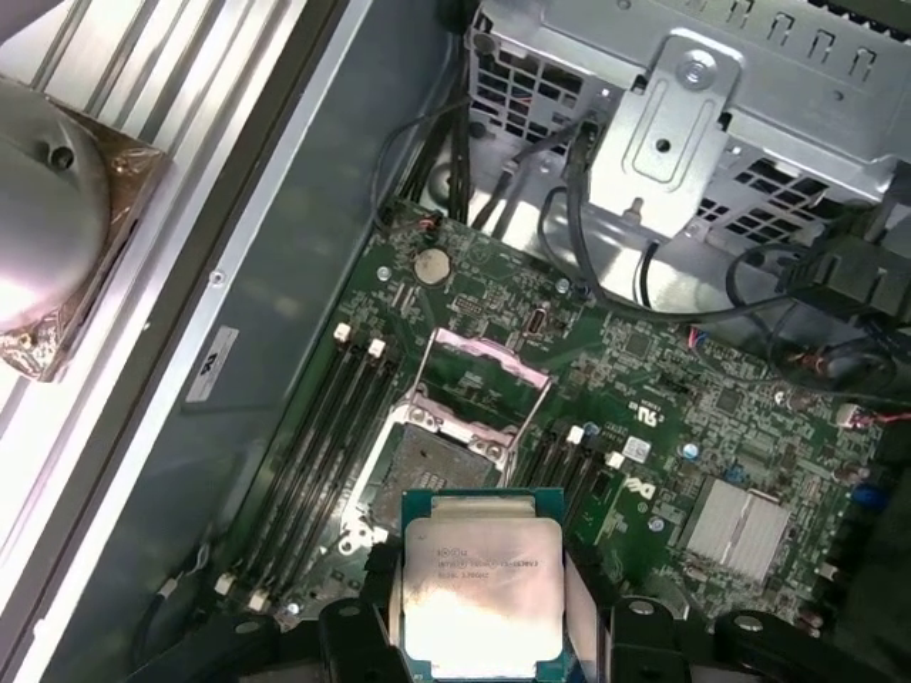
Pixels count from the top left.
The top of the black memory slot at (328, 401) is 26mm above the tabletop.
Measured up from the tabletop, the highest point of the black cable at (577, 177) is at 86mm.
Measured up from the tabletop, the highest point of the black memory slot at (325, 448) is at 25mm.
